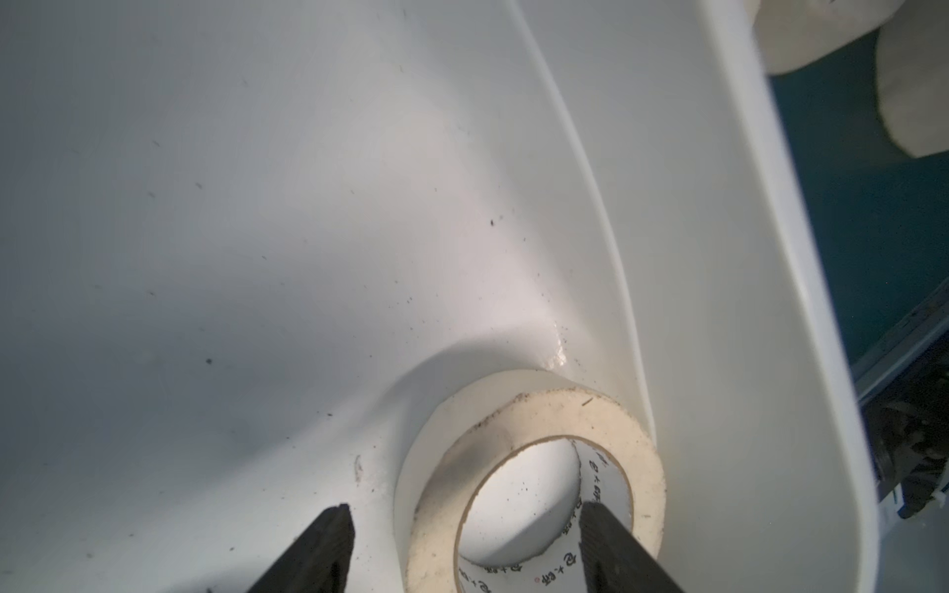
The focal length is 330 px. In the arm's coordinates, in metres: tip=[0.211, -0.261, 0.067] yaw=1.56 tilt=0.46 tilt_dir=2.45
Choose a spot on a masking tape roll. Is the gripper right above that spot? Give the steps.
Masking tape roll: pixel (519, 408)
Spot straight below the gripper: (453, 460)
Gap right in the picture ≈ 0.024 m
Gap up in the picture ≈ 0.015 m
Picture right, in the arm's axes = (cos(yaw), sin(yaw)) = (cos(1.56), sin(1.56)) = (0.011, 1.000)
Picture up, in the arm's axes = (-sin(yaw), cos(yaw)) = (-1.000, 0.011)
Move = gap right · picture right + gap up · picture up = 0.024 · (0.011, 1.000) + 0.015 · (-1.000, 0.011) = (-0.015, 0.024) m
New position = tip + move = (0.211, -0.261) + (-0.015, 0.024) = (0.196, -0.237) m
Distance to move = √((-0.015)² + 0.024²) = 0.028 m
Lined up (within 0.02 m)? 0.028 ≥ 0.02, so no
